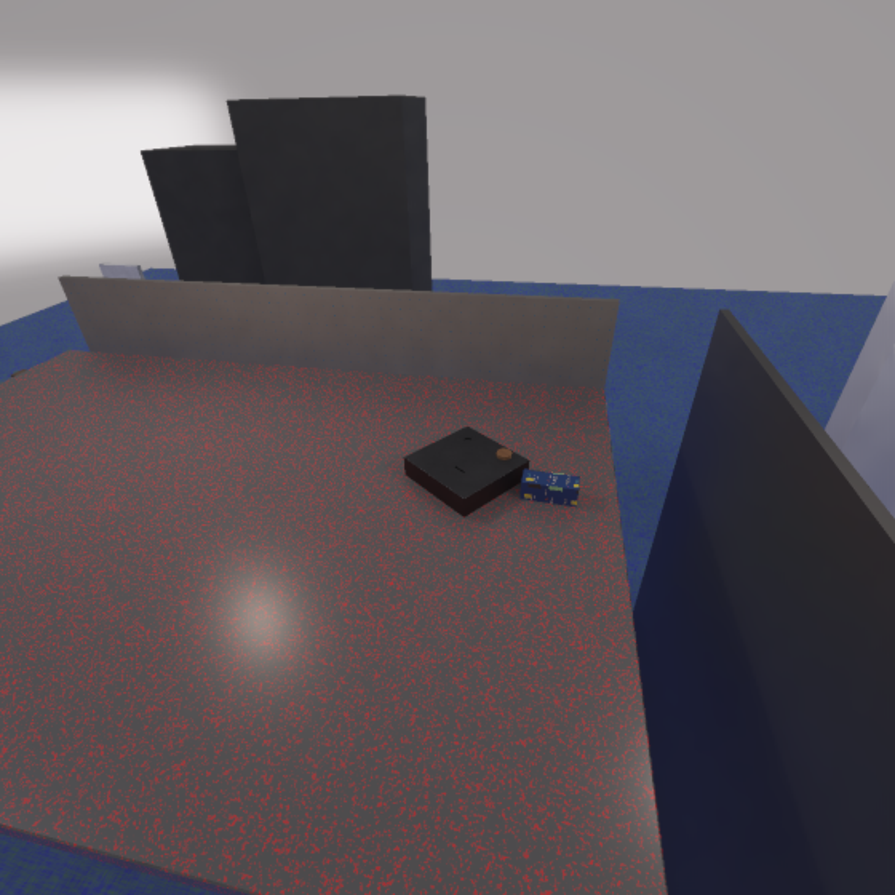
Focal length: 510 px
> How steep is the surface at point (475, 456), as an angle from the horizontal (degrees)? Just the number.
0
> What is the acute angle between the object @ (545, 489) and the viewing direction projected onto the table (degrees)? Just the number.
75
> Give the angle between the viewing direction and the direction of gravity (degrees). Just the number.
56
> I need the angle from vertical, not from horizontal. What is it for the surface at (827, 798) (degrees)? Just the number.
0
